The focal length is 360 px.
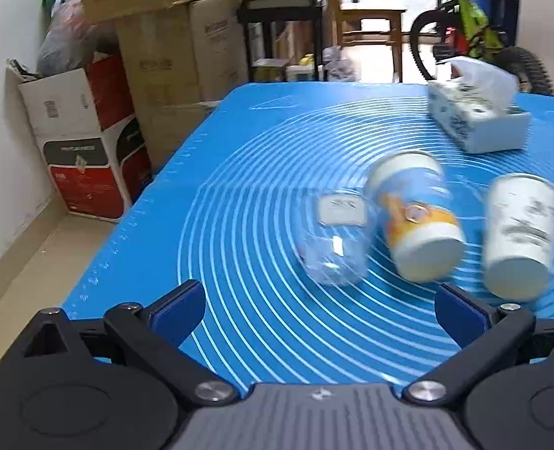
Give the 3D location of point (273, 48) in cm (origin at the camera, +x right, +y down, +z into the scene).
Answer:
(-2.3, -58.2, 111.3)

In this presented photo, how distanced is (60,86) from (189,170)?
733mm

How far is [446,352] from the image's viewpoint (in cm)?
20.5

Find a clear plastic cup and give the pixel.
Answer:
[336, 240]

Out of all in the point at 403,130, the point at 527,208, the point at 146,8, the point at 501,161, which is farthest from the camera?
the point at 146,8

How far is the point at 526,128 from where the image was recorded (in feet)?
1.157

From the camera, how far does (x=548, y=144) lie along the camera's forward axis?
376 mm

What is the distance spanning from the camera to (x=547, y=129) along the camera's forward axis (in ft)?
1.340

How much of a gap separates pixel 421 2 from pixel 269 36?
196.5 cm

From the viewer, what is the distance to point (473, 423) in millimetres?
47

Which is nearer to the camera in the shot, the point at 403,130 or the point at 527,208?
the point at 527,208

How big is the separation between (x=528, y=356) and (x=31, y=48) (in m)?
1.351

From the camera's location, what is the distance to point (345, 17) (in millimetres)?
1674

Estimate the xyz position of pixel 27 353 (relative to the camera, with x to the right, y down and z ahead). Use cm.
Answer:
(-6.4, 3.3, 7.2)

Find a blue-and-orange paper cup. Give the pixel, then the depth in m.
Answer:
(414, 216), 0.233 m

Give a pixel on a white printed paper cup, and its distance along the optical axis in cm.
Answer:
(522,235), 20.1 cm

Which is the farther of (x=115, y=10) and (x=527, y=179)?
(x=115, y=10)

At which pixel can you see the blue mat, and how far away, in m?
(273,133), 0.468 m

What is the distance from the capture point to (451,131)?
15.85 inches

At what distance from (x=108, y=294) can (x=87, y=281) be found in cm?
3.3

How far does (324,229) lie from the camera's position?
0.801 ft
